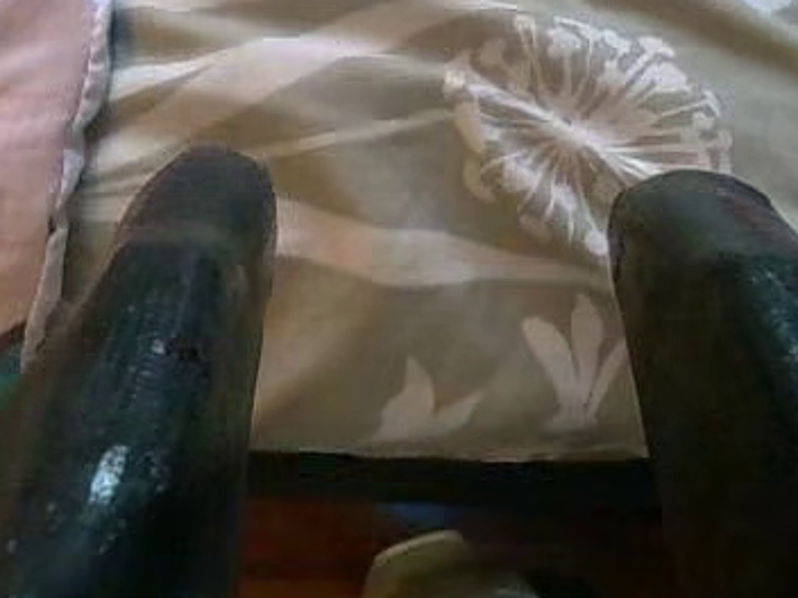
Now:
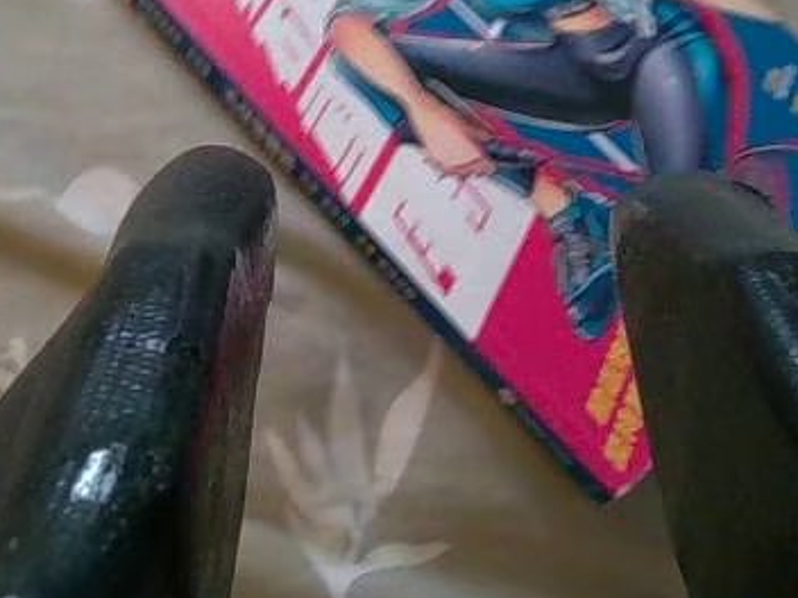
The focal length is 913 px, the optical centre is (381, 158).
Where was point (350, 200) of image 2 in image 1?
out of view
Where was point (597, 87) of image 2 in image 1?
out of view
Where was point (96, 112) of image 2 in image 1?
out of view
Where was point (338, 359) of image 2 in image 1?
out of view
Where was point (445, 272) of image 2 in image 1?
out of view
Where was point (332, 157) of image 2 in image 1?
out of view
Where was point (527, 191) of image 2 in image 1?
out of view
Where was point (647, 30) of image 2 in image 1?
out of view
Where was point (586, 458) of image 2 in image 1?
out of view
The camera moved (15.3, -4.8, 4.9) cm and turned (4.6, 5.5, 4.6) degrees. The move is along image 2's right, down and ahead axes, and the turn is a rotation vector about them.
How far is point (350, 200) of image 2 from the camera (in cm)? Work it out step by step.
In image 1: out of view, so can't triangulate
Estimated depth ≈ 23.6 cm
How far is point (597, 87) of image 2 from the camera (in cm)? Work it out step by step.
In image 1: out of view, so can't triangulate
Estimated depth ≈ 26.1 cm
